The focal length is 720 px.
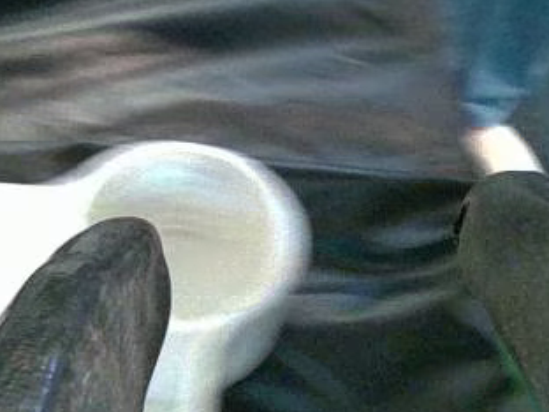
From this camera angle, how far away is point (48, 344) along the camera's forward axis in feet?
0.22

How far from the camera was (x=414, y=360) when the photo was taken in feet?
0.65

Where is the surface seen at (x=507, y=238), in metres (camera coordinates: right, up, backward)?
(0.029, -0.004, -0.091)

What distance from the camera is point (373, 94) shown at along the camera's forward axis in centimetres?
25.9

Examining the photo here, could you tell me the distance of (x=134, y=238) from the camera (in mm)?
90

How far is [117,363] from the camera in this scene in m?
0.07

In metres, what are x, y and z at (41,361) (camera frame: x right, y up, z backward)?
(-0.021, -0.014, -0.065)

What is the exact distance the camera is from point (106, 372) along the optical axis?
70mm

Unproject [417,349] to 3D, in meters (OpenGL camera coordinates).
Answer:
(0.039, -0.039, -0.200)

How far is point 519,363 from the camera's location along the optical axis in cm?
8.9

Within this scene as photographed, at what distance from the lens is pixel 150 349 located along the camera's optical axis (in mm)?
89

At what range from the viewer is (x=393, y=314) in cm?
20.5
